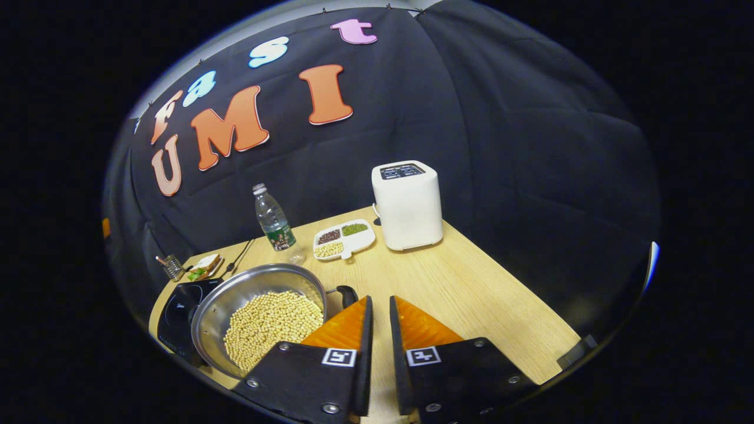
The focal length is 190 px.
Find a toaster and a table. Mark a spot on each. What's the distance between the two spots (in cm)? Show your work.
Toaster: pixel (407, 205), depth: about 31.0 cm
Table: pixel (470, 295), depth: about 22.5 cm
Gap in the image plane: about 17.0 cm
Depth gap = 31.0 - 22.5 = 8.5 cm
Straight-line distance = sqrt(gap in the image plane^2 + depth gap^2) = sqrt(17.0^2 + 8.5^2) = 19.0 cm
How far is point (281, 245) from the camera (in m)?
0.355
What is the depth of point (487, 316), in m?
0.182
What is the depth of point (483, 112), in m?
0.500
